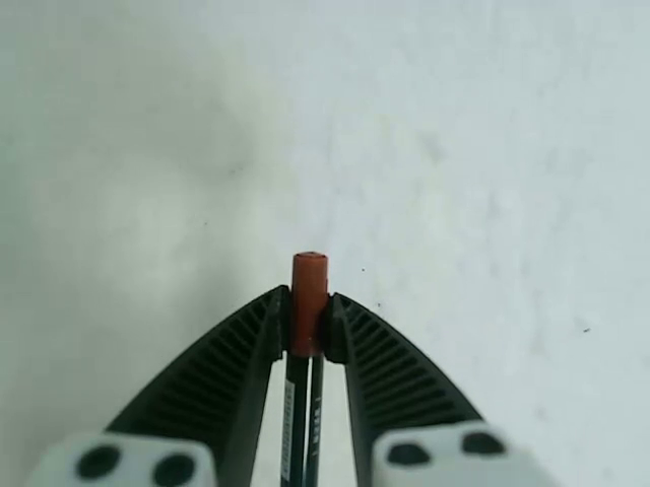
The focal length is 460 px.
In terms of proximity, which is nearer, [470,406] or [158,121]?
[470,406]

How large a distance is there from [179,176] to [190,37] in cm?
4.8

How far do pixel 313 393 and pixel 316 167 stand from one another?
3.10 inches

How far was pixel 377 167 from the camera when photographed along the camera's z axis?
16.6 cm

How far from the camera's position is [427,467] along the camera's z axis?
7.3 centimetres

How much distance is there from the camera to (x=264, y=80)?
0.517 ft

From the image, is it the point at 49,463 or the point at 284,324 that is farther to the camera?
the point at 284,324

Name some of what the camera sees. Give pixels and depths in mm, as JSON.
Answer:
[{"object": "dark pencil", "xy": [309, 289], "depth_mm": 132}]

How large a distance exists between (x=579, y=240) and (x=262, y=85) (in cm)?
13.1

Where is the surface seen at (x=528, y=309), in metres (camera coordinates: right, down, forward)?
(0.079, 0.027, 0.186)

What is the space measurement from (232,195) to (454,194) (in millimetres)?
83

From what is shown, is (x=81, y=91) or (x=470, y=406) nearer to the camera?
(x=470, y=406)

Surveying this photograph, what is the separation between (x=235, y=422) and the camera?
0.280 ft

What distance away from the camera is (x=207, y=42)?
0.154m

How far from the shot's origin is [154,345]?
19.9 cm

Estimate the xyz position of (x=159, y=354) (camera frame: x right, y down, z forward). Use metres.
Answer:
(-0.076, 0.048, 0.200)

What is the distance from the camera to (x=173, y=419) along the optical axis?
0.085m

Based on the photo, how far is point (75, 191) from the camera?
0.175 m
